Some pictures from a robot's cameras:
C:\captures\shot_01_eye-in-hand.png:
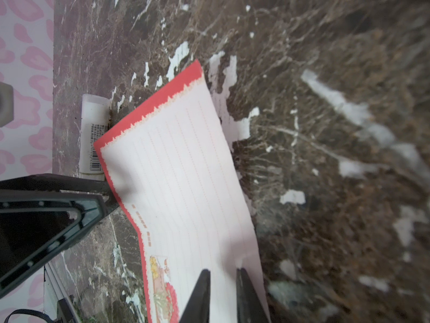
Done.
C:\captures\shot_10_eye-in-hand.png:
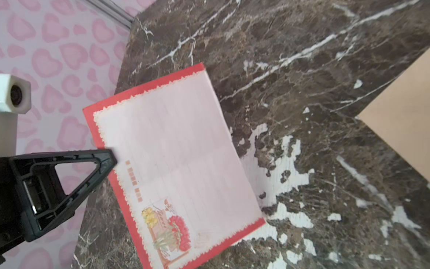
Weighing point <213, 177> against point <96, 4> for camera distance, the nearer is point <213, 177>.
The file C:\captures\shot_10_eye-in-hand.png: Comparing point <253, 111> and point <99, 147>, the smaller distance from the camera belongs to point <99, 147>.
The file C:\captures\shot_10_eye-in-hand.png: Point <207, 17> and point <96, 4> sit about 446 millimeters from each other.
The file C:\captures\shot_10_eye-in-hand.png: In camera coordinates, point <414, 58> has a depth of 221 millimeters.
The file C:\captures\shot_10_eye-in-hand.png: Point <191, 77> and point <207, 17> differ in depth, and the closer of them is point <191, 77>.
